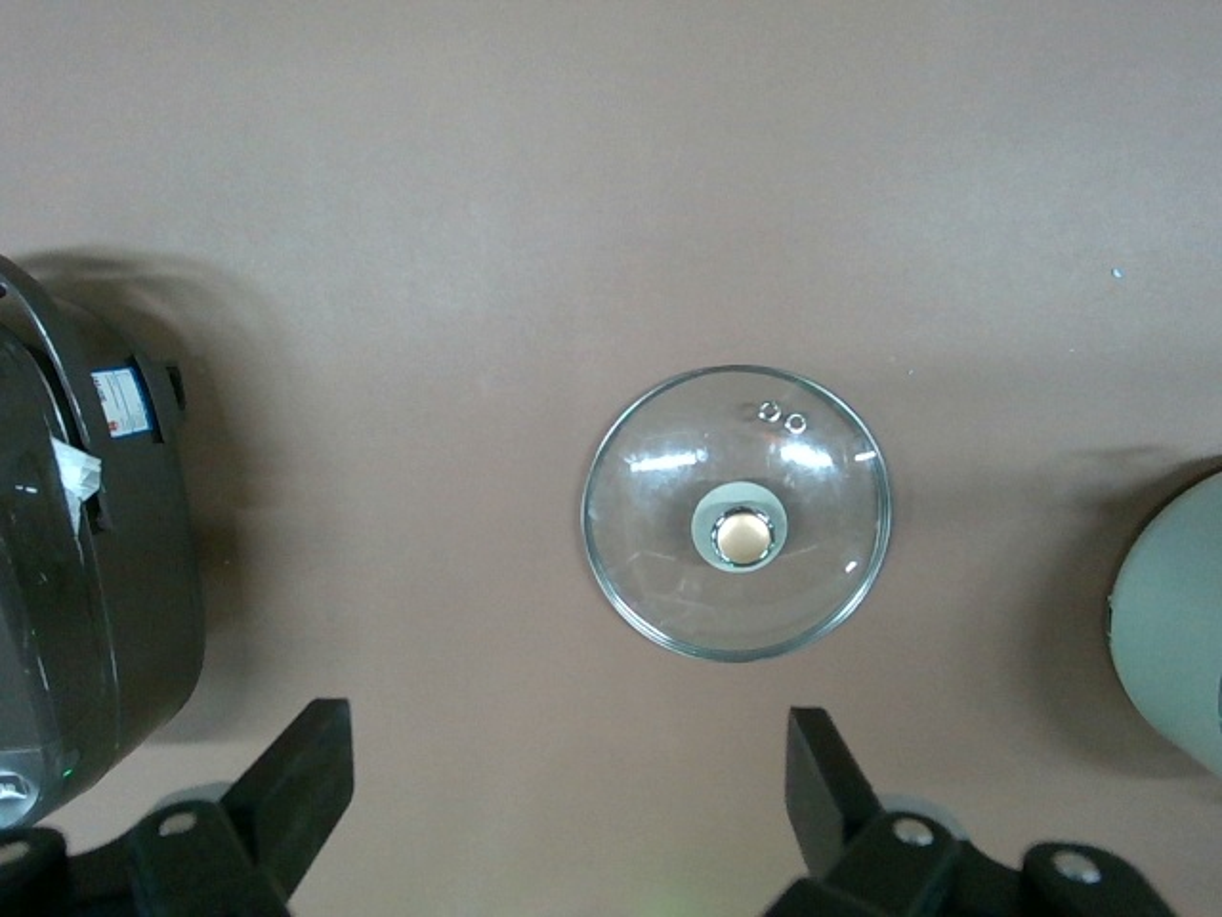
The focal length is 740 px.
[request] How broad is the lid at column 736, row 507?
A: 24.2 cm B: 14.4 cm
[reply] A
